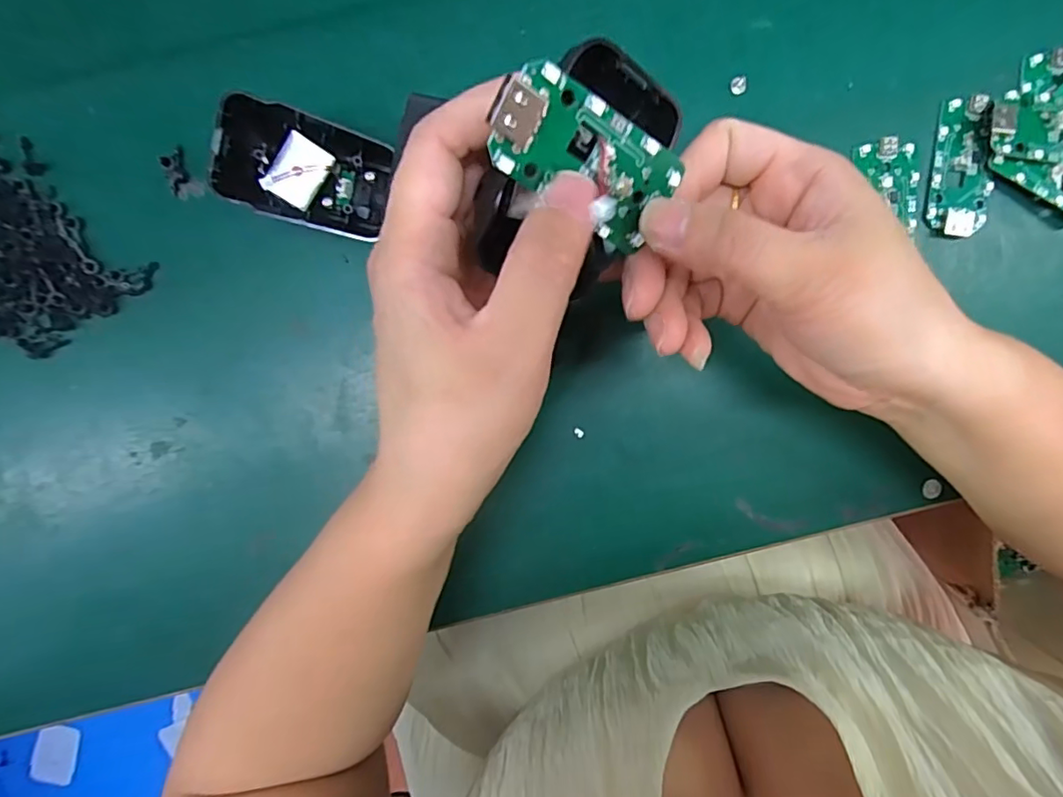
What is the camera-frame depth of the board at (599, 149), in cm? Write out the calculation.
Edge pixels: (506, 77), (669, 197)
Physical size across the line of sight ≈ 5.8 cm
Size in pixels = √((669 − 506)² + (197 − 77)²) = 202 px
Focal length ≈ 560 px
Distance from the camera = focal length × physical size ÷ size in pixels = 560 × 5.8 ÷ 202 = 16.1 cm
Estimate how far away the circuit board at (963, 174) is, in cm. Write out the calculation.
Edge pixels: (976, 93), (954, 238)
Physical size across the line of sight ≈ 7.0 cm
Size in pixels = √((976 − 954)² + (238 − 93)²) = 147 px
Distance from the camera = focal length × physical size ÷ size in pixels = 560 × 7.0 ÷ 147 = 26.7 cm
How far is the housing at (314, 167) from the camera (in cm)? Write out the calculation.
Edge pixels: (212, 144), (388, 193)
Physical size across the line of sight ≈ 8.0 cm
Size in pixels = √((388 − 212)² + (193 − 144)²) = 183 px
Distance from the camera = focal length × physical size ÷ size in pixels = 560 × 8.0 ÷ 183 = 24.5 cm
